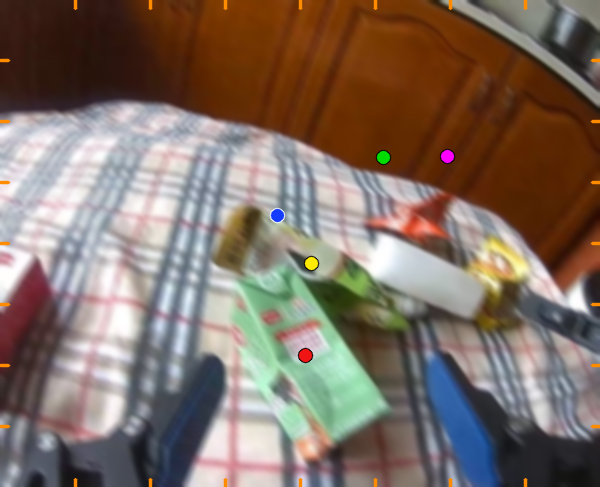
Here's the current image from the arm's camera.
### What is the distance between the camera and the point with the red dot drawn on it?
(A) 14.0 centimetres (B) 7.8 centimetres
(A) 14.0 centimetres

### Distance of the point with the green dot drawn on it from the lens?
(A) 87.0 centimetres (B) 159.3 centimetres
(A) 87.0 centimetres

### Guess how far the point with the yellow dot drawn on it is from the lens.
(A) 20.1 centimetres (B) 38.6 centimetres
(A) 20.1 centimetres

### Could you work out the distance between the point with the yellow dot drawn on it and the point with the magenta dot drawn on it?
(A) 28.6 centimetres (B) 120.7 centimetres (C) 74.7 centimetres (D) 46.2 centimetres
(C) 74.7 centimetres

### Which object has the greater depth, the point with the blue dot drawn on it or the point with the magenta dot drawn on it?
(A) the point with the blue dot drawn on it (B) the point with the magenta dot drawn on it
(B) the point with the magenta dot drawn on it

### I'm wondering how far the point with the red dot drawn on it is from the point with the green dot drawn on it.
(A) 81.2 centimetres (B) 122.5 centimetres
(A) 81.2 centimetres

